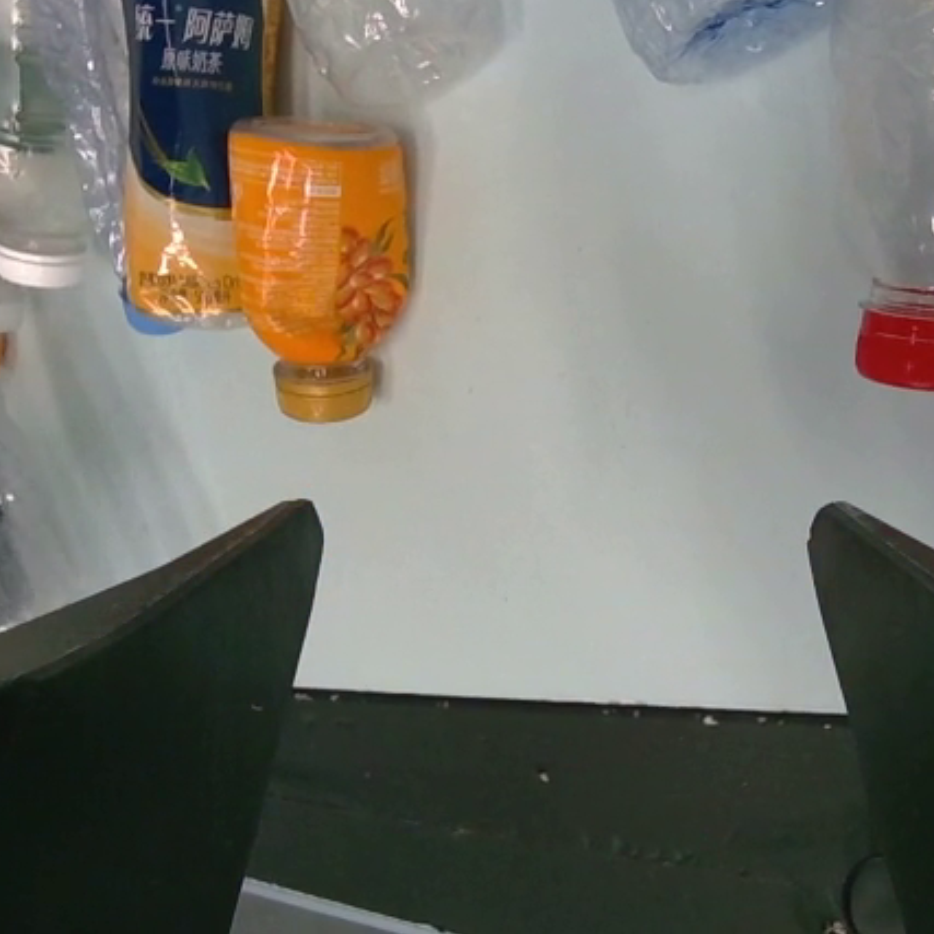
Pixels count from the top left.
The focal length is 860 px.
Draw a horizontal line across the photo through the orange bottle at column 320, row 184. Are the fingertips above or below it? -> below
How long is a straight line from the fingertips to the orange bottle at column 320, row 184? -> approximately 205 millimetres
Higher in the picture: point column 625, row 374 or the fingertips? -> point column 625, row 374
